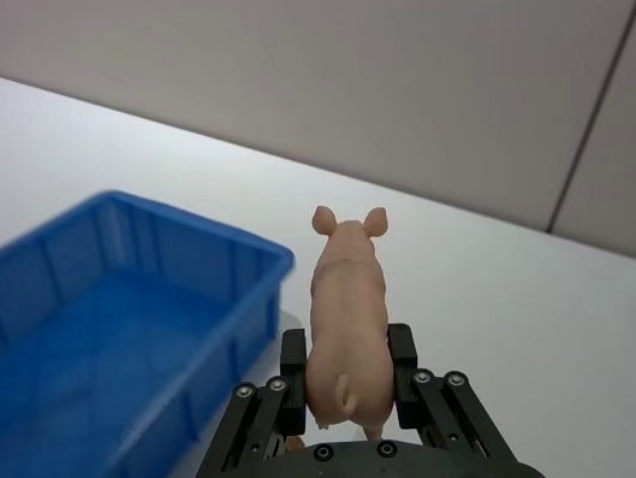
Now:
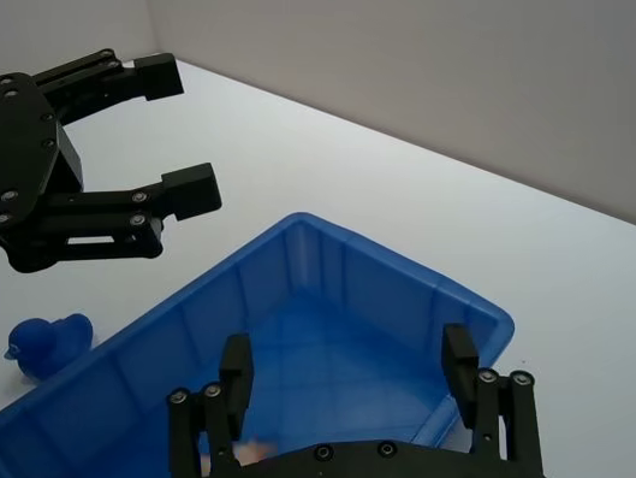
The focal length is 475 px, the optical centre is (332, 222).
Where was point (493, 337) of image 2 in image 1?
[276, 268]
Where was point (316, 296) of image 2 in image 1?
[134, 272]
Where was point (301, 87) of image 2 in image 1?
[122, 97]
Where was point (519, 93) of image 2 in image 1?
[314, 91]
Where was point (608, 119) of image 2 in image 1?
[383, 109]
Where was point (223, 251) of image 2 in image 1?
hidden
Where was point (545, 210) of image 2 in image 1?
[345, 188]
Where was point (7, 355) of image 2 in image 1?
out of view
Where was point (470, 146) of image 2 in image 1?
[282, 141]
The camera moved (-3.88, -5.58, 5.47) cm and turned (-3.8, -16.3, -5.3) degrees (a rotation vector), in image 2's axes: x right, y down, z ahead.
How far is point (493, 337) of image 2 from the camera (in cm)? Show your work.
Same point in image 1: (276, 268)
Lens distortion: small
With the camera's turn undone = (276, 268) rotated by (3.8, 16.3, 5.3) degrees = (409, 237)
Shift in y = 237 − 337 = -100 px
Pixels from centre = 237 − 222 = 15 px
Depth = (focal length × move down − pixels from centre × move ahead) ÷ shift = (475 × (-5.58) − 15 × 5.47) ÷ (-100) = (-2650.5 − 82.05) ÷ (-100) = -2732.55 ÷ (-100) = 27.3 cm
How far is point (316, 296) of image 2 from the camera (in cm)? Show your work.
Same point in image 1: (134, 272)
Lens distortion: small
With the camera's turn undone = (134, 272) rotated by (3.8, 16.3, 5.3) degrees = (278, 227)
Shift in y = 227 − 296 = -69 px
Pixels from centre = 227 − 222 = 5 px
Depth = (focal length × move down − pixels from centre × move ahead) ÷ shift = (475 × (-5.58) − 5 × 5.47) ÷ (-69) = (-2650.5 − 27.35) ÷ (-69) = -2677.85 ÷ (-69) = 38.8 cm
